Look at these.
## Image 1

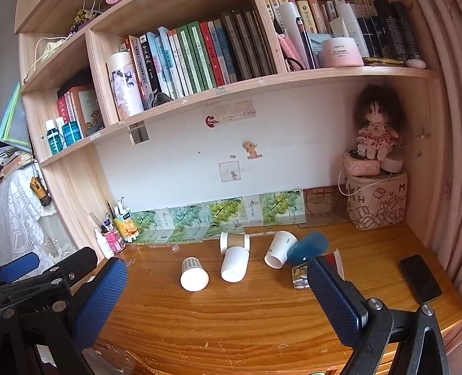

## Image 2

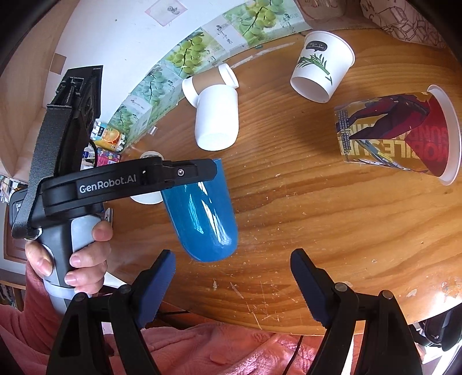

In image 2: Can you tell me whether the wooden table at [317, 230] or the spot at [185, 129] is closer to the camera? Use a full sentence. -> In the depth comparison of the wooden table at [317, 230] and the spot at [185, 129], the closer one is the wooden table at [317, 230].
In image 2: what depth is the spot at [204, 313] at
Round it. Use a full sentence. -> The spot at [204, 313] appears at a camera distance of 0.21 m.
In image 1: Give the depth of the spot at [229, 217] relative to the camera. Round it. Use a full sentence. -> From the look of it, the spot at [229, 217] is 0.79 m from the camera.
